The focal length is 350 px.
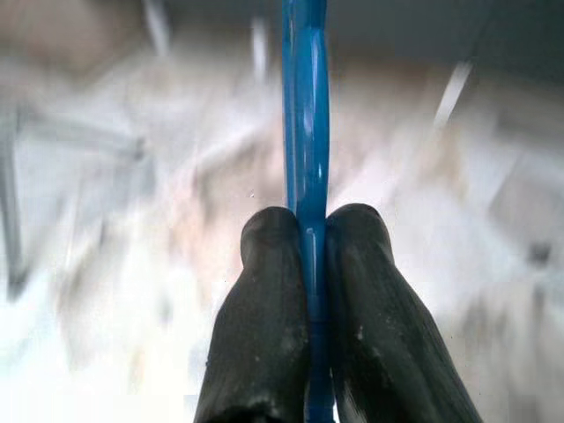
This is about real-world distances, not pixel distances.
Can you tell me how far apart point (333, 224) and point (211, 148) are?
891 millimetres

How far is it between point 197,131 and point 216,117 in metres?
0.070

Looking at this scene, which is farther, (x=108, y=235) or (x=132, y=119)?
(x=132, y=119)

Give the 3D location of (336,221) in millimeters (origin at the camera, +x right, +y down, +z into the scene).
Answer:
(12, 2, 86)

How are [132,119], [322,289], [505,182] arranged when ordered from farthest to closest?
1. [132,119]
2. [505,182]
3. [322,289]

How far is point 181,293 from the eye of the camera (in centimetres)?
72.8

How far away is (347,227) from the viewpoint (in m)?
0.082

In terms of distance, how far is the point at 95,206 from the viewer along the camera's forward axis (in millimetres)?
853

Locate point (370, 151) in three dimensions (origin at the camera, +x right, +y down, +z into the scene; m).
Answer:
(0.218, -0.163, 0.901)

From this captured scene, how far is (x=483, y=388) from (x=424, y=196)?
40.4cm

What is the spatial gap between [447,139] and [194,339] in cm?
77.0

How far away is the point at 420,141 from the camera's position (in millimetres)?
911

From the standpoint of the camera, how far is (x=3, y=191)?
0.665 meters

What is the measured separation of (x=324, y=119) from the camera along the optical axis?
0.085 m

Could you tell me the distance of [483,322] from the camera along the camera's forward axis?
2.187 ft

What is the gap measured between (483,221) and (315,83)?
83.1cm

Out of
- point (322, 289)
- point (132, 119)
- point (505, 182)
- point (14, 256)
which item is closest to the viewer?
point (322, 289)

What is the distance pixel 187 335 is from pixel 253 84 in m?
0.744

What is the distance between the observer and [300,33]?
85 millimetres

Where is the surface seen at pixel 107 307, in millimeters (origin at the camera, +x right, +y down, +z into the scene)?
(-363, 188, 719)

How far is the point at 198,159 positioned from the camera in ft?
2.999

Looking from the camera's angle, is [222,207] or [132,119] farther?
[132,119]

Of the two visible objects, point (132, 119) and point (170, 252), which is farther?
point (132, 119)
